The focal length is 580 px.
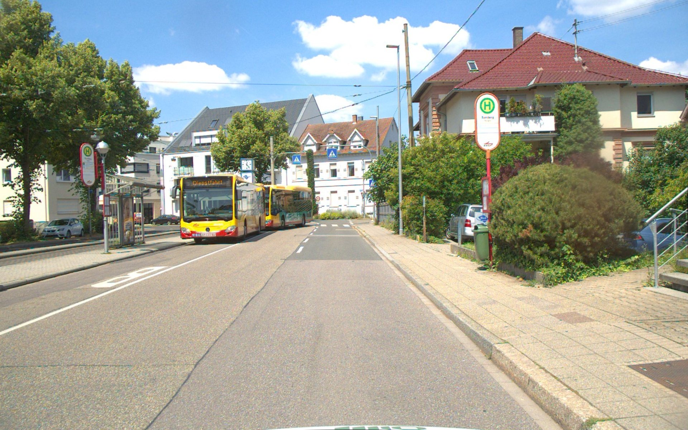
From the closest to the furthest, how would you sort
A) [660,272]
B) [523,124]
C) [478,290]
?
[660,272]
[478,290]
[523,124]

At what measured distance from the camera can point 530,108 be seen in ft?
105

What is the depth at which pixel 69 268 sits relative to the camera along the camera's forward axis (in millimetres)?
15547

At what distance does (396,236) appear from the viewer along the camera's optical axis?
88.5 feet

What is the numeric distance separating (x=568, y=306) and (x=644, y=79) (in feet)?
97.2

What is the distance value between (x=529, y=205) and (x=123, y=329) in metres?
6.89

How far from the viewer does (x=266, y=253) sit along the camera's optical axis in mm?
19911

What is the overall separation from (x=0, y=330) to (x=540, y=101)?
2744 centimetres

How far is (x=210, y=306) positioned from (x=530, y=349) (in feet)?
17.1

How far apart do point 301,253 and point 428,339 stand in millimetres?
13125

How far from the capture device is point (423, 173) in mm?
27950

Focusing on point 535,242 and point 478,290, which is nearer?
point 478,290

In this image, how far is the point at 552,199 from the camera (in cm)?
1023

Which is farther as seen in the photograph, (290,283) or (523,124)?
(523,124)

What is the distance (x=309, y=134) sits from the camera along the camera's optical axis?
79819 mm

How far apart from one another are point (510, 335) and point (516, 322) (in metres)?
0.71

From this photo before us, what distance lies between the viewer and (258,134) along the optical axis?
56553mm

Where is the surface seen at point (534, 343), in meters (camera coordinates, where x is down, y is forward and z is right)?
(1.28, 5.92, 1.89)

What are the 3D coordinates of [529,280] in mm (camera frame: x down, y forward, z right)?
(1114, 9874, 3077)

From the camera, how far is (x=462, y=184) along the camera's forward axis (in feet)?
89.5

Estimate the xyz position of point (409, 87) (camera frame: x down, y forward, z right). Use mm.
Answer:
(-6034, 29451, 3031)

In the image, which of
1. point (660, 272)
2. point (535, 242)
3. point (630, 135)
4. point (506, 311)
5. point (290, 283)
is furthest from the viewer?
point (630, 135)

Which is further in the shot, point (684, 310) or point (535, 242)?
point (535, 242)
